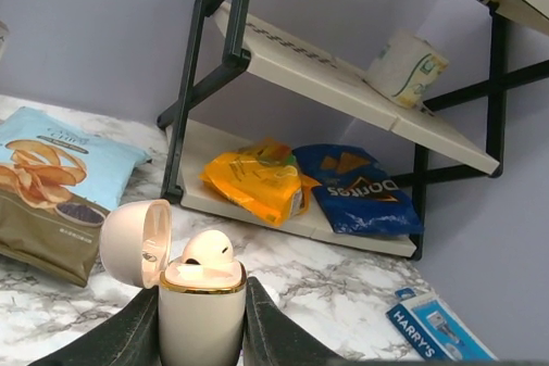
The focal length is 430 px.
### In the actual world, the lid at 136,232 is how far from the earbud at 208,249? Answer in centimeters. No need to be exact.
approx. 2 cm

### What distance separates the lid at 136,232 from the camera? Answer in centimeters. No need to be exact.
approx. 13 cm

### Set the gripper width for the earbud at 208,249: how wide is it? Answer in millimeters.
approx. 15 mm

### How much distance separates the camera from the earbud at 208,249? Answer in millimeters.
approx. 136 mm

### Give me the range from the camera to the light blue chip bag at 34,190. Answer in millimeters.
approx. 444 mm

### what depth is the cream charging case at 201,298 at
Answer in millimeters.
approx. 115 mm

